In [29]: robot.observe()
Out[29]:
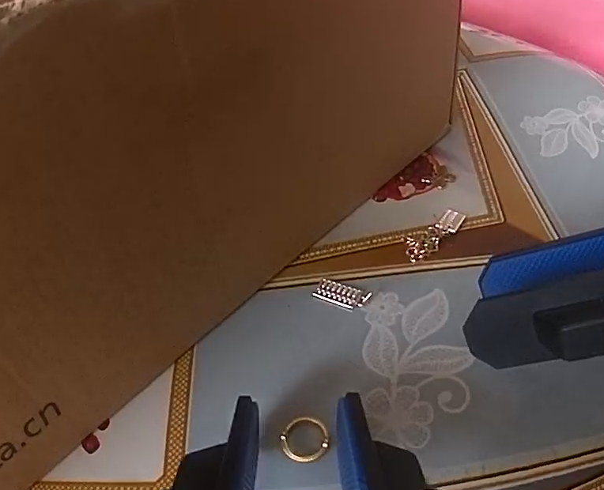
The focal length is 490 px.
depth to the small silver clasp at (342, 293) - 6.1 inches
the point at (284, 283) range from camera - 6.3 inches
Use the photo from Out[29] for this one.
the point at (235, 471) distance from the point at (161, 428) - 1.9 inches
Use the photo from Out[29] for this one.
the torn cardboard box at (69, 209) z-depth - 3.6 inches
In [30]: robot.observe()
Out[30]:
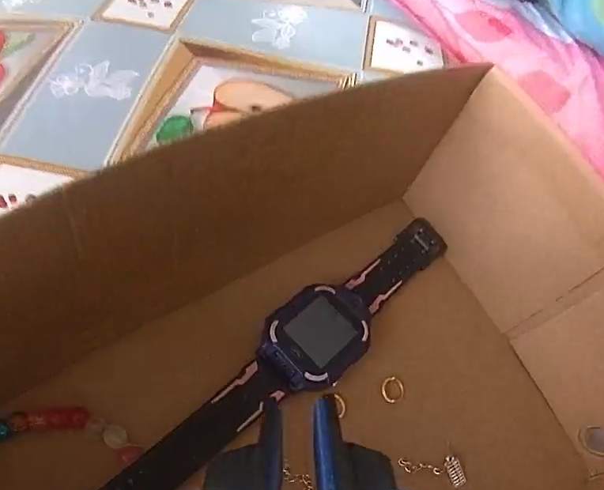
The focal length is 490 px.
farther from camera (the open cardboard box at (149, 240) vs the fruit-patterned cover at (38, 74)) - the fruit-patterned cover
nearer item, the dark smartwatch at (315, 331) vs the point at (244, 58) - the dark smartwatch at (315, 331)
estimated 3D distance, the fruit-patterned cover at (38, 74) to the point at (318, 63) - 7.5 inches
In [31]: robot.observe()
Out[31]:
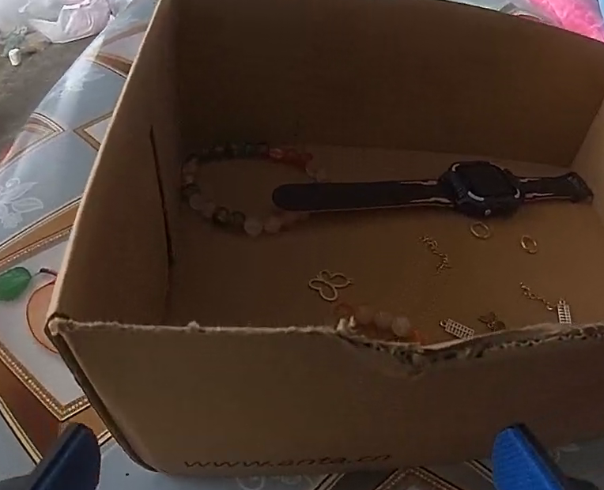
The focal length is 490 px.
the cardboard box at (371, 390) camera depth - 4.5 inches
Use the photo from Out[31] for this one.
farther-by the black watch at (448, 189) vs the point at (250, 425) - 6.2 inches
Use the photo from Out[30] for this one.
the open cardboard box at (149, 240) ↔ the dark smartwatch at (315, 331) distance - 3.5 inches
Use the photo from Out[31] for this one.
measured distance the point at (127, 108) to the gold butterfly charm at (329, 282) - 5.1 inches
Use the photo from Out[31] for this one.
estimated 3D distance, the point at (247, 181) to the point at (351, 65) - 3.6 inches
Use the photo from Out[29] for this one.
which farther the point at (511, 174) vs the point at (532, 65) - the point at (532, 65)
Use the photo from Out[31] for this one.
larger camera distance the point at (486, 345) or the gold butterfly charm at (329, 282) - the gold butterfly charm at (329, 282)
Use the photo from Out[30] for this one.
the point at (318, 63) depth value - 12.7 inches
